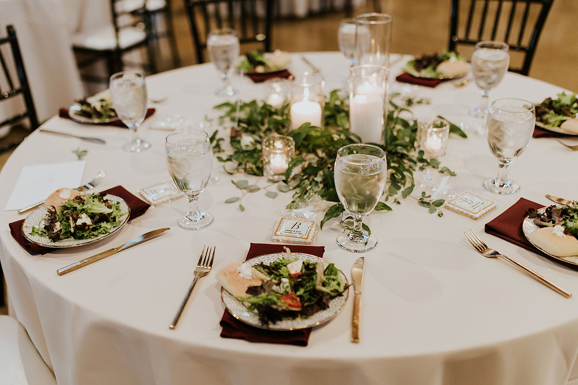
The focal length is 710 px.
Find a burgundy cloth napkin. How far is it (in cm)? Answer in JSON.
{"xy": [115, 190], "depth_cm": 138.9}
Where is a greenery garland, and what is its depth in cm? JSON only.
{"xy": [323, 150], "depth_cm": 144.8}
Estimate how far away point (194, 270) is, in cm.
116.7
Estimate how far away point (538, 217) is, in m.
1.220
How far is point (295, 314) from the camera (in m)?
1.040
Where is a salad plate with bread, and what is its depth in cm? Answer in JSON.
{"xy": [283, 290], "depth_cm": 106.7}
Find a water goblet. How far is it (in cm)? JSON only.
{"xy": [359, 190], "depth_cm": 114.9}
